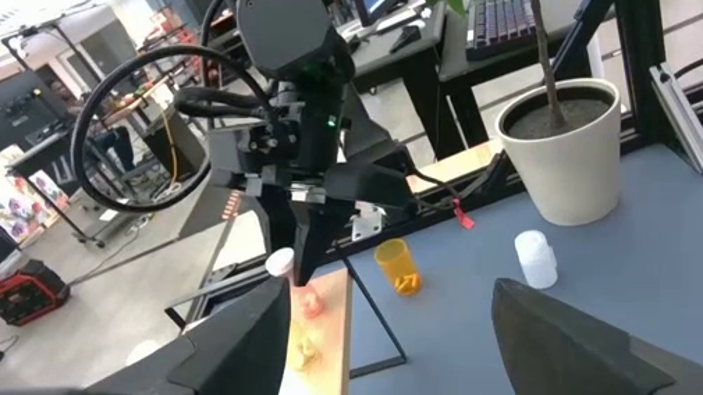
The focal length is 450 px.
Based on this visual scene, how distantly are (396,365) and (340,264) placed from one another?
23.1cm

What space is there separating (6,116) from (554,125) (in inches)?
162.89

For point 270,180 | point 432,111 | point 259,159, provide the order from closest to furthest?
point 259,159, point 270,180, point 432,111

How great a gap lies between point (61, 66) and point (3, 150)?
1.244m

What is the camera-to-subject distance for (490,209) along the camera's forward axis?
2.106ft

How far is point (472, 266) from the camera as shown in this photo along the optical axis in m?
0.567

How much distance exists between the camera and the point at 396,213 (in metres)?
0.690

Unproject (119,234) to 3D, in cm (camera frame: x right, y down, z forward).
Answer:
(-208.6, 33.2, 401.6)

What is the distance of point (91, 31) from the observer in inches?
173.62

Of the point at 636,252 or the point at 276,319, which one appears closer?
the point at 276,319

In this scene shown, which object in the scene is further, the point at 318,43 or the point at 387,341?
the point at 387,341

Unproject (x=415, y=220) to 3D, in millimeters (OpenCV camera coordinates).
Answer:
(97, 35, 684)

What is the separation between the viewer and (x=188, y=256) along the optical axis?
300.0 centimetres

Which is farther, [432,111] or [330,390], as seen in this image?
[432,111]

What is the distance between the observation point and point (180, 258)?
9.961ft

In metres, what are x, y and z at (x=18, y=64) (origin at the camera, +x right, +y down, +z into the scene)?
(-3.091, -1.233, 4.208)

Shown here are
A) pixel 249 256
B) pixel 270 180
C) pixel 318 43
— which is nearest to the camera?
pixel 318 43

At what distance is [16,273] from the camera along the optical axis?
10.419 feet

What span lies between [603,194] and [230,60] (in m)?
0.434

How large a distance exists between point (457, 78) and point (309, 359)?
76.8 cm

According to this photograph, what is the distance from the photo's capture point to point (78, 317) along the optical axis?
118.91 inches

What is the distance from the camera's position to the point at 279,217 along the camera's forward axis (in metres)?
0.397
